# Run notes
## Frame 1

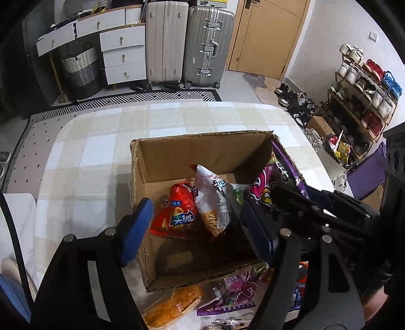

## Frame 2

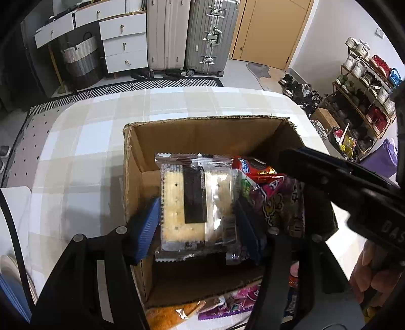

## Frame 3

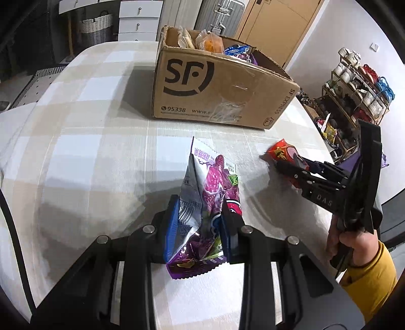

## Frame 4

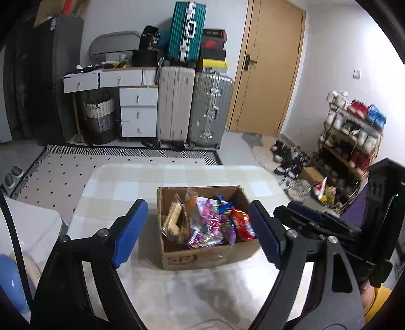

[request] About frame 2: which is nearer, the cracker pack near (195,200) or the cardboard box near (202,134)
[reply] cracker pack
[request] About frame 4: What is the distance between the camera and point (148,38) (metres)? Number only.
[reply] 1.105
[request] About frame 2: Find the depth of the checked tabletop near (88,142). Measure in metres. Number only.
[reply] 0.242
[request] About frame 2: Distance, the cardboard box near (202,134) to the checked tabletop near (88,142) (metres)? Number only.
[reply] 0.224
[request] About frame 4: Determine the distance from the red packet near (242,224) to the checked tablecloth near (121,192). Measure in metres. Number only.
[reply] 0.346
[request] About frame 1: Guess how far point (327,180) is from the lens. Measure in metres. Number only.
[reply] 0.310
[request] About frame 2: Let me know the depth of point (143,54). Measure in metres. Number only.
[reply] 1.040
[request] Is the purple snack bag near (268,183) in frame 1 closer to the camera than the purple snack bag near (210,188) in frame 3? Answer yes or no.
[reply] No
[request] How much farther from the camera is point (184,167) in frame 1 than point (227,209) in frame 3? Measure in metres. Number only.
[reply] 0.136
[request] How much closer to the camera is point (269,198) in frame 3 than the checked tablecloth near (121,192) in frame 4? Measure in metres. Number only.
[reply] 0.226
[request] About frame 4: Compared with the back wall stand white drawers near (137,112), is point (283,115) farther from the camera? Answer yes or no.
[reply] Yes
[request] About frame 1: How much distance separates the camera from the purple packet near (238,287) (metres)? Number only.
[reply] 0.157
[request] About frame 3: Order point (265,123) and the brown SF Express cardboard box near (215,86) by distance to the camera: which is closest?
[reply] brown SF Express cardboard box near (215,86)
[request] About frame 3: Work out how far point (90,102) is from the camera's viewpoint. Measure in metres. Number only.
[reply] 0.192
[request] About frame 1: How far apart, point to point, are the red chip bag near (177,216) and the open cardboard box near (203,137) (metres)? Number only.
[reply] 0.102
